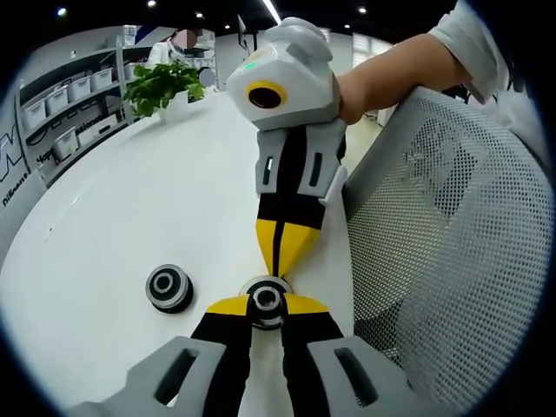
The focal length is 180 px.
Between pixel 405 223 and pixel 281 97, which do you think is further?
pixel 405 223

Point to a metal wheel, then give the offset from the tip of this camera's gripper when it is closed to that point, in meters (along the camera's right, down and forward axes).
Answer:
(267, 300), offset (-0.008, 0.006, 0.007)

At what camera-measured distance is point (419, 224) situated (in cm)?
13.3

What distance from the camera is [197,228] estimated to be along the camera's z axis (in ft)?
0.650

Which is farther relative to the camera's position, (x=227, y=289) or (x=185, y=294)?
(x=227, y=289)

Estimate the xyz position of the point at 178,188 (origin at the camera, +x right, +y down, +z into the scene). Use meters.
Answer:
(-0.148, -0.036, 0.258)

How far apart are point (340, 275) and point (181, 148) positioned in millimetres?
417

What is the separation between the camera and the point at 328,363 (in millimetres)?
45

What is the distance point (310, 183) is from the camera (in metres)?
0.134

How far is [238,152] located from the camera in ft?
1.121

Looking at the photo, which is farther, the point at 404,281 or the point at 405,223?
the point at 405,223

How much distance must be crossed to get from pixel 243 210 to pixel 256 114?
122 millimetres

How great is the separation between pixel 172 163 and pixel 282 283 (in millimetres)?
322

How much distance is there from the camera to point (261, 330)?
0.392 feet

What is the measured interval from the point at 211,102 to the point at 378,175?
108.7cm

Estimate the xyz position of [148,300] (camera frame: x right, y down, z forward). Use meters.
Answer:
(-0.118, 0.084, 0.128)

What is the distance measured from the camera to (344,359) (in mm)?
49

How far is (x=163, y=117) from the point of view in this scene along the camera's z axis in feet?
2.014
